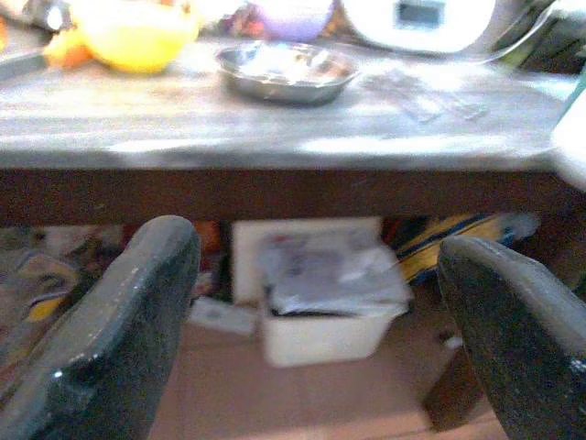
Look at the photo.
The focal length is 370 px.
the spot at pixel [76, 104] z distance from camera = 378 mm
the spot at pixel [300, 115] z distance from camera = 418 mm
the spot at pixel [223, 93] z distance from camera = 444 mm
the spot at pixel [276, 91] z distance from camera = 415 mm
